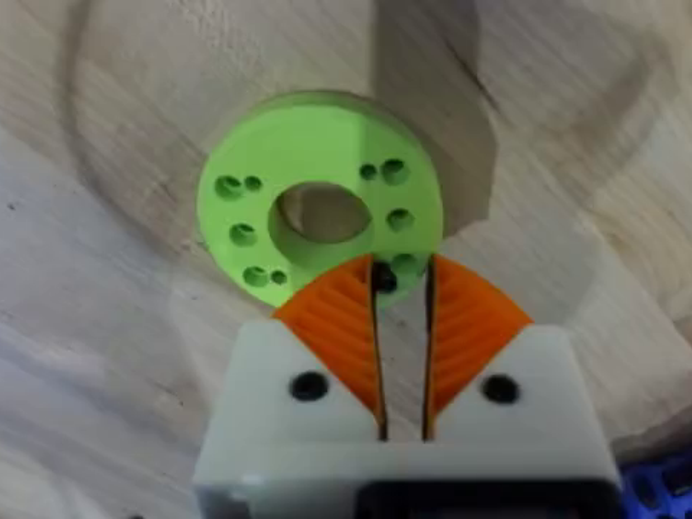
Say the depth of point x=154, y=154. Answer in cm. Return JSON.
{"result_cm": 20.2}
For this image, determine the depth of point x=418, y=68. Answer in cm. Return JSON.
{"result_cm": 17.7}
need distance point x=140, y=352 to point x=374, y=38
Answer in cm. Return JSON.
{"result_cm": 18.3}
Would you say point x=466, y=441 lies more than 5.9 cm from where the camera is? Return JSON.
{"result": true}
